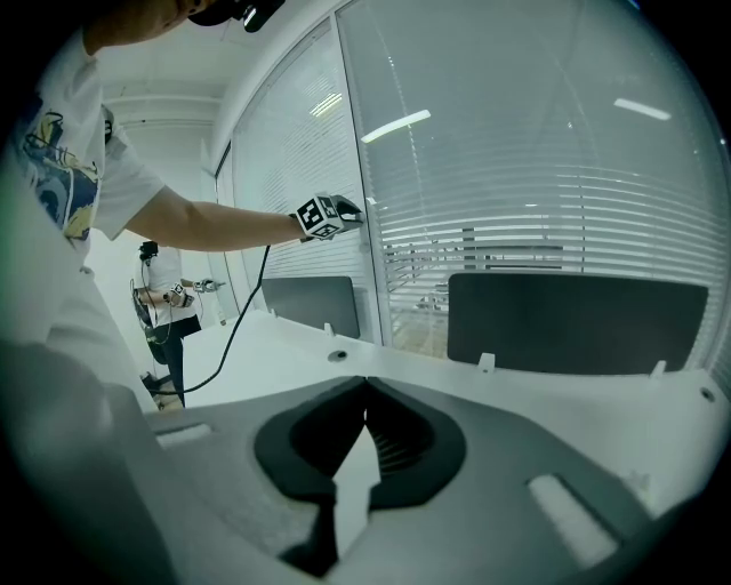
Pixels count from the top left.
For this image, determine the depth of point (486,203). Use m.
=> around 0.320 m
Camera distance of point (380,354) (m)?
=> around 0.529 m
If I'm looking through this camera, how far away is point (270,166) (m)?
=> around 0.723 m
